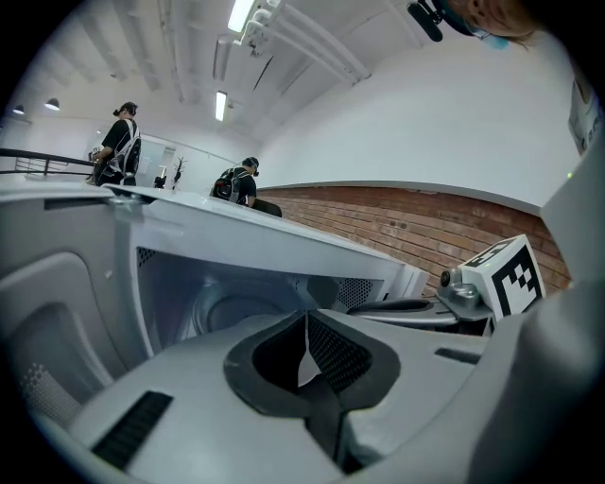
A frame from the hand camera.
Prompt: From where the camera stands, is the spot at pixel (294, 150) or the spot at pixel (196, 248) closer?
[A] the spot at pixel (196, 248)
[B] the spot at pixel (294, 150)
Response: [A]

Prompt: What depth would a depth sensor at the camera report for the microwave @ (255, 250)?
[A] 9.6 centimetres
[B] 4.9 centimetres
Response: [A]

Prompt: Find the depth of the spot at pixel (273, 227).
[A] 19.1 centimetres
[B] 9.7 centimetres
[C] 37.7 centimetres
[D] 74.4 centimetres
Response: [B]

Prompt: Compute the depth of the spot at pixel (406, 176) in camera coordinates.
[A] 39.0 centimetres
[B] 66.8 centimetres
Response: [B]

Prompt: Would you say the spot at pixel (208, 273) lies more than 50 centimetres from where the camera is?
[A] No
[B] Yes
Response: [A]

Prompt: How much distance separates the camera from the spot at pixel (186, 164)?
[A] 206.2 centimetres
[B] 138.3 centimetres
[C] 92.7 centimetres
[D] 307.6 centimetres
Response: [D]

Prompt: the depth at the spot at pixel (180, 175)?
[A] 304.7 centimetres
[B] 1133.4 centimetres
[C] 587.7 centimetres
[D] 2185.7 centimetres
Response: [A]

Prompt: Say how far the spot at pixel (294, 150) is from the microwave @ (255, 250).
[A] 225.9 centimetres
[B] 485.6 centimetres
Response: [A]

